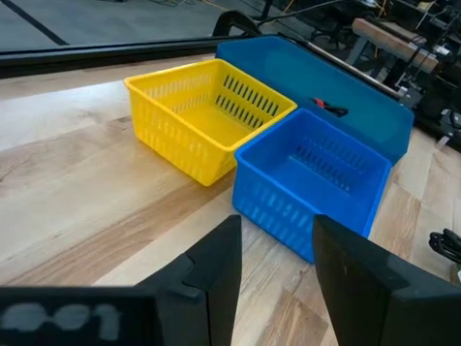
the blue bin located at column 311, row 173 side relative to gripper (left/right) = Right.
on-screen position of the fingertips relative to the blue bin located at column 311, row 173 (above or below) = Below.
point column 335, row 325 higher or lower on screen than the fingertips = Lower.
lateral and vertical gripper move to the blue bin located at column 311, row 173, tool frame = Right by 5.6 cm, down by 6.4 cm.
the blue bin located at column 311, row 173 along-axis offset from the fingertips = 24.0 cm.
